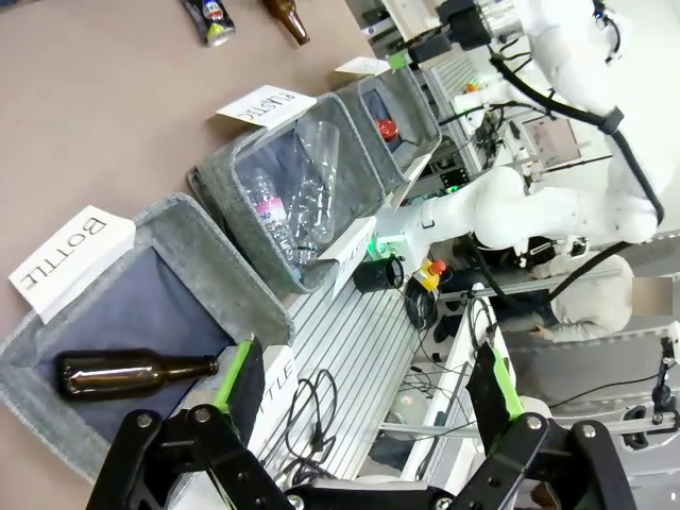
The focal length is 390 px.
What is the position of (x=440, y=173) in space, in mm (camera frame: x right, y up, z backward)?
(628, 544, -2320)

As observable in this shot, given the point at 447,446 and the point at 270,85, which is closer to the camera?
the point at 270,85

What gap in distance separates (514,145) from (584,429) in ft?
8.355

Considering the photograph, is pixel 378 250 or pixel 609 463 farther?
pixel 378 250

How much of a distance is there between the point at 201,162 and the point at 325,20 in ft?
1.778

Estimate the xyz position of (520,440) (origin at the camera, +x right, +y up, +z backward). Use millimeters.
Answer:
(47, -47, -85)

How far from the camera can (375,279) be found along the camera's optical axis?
943 mm

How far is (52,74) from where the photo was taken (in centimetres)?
34.4

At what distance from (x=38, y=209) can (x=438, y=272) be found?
40.82 inches

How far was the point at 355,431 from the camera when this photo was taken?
2.851 ft

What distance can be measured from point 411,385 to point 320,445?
1.434 ft

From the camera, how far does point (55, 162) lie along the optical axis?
1.152 ft

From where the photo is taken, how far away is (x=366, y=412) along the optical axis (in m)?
0.909

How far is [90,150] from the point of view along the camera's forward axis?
15.24 inches

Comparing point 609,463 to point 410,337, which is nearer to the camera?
point 609,463

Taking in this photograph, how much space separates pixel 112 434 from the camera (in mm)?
349

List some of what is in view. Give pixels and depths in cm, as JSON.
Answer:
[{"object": "PLASTIC basket", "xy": [228, 181], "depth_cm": 44.0}, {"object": "BOTTLE basket", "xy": [228, 287], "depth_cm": 45.6}]

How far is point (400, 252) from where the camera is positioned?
3.383 ft
